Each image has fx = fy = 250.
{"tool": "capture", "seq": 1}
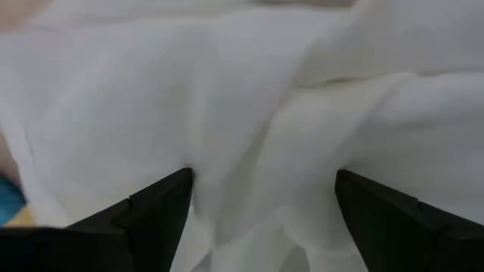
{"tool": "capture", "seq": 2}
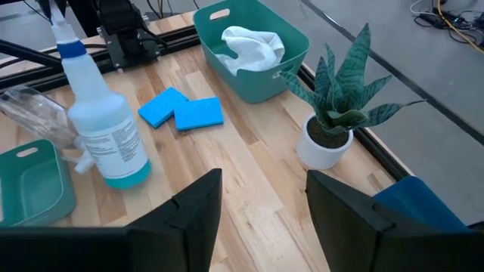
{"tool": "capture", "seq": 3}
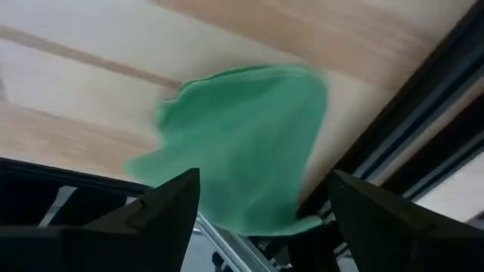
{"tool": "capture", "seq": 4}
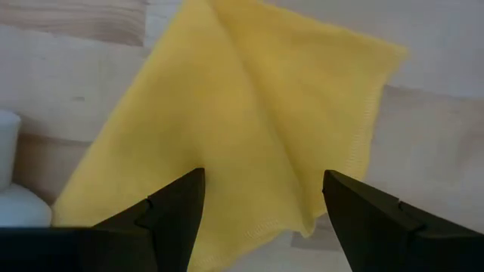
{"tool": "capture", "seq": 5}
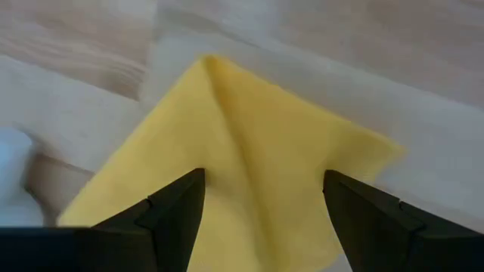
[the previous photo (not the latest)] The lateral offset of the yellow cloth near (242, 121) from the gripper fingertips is 10 millimetres left.
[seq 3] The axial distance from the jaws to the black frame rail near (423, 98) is 49 millimetres.
